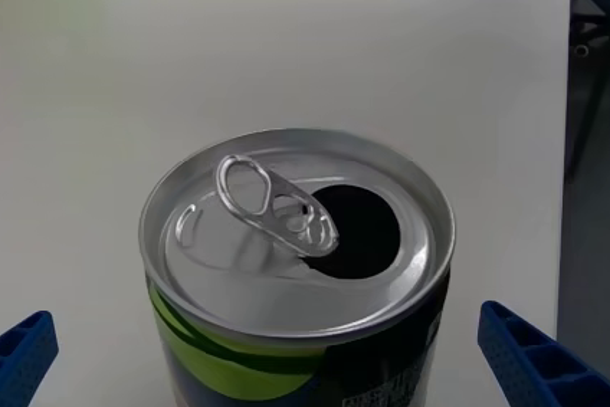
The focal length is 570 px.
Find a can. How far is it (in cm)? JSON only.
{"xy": [297, 319], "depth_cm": 8.1}
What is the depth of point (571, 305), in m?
1.184
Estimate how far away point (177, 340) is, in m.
0.088
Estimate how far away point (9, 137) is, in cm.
31.4
